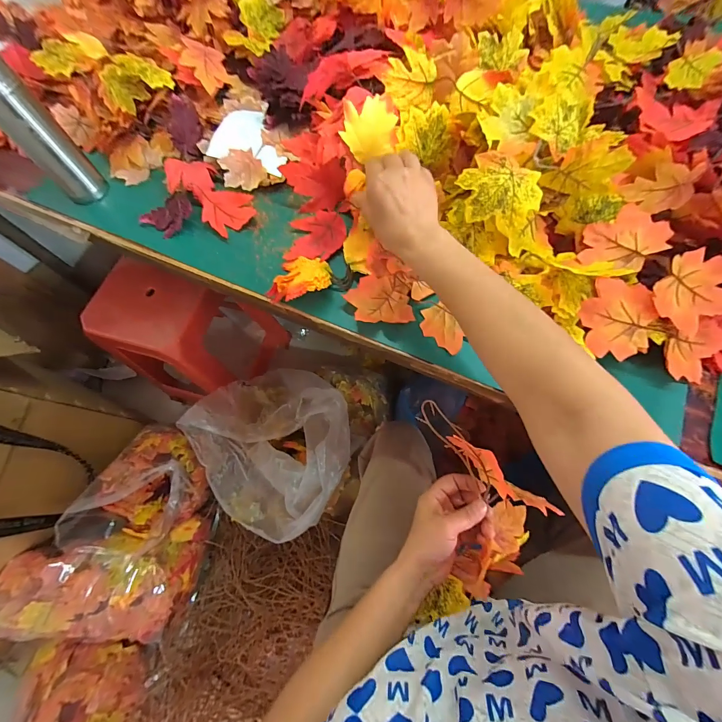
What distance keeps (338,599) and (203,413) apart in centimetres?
53.4

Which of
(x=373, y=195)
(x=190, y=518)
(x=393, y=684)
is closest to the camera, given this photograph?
(x=393, y=684)

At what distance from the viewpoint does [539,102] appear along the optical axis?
38.2 centimetres

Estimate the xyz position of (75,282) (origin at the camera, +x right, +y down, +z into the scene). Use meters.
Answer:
(-0.972, -0.268, 1.128)

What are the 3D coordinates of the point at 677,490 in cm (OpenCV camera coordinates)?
(17.5, 7.1, 18.3)

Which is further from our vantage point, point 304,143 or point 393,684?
point 304,143

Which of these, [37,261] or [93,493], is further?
[37,261]

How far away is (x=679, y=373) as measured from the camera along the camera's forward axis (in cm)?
37.8

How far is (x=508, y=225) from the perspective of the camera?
0.381 metres

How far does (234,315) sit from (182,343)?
58.4 cm

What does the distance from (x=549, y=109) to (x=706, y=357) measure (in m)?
0.338

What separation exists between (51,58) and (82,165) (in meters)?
0.237

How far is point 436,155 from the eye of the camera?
1.452 feet

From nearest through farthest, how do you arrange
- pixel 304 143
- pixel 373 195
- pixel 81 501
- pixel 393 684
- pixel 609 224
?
pixel 393 684
pixel 373 195
pixel 609 224
pixel 304 143
pixel 81 501

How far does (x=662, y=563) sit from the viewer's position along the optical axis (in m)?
0.167

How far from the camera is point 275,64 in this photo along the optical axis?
0.601 metres

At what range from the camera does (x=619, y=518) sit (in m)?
0.193

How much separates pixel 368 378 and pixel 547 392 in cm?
76.4

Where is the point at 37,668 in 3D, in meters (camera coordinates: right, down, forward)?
(-0.769, 0.733, 0.789)

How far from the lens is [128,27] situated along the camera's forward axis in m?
0.639

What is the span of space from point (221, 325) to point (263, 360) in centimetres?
30.0

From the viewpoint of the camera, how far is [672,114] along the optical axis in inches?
17.99

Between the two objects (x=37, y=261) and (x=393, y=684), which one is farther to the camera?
(x=37, y=261)
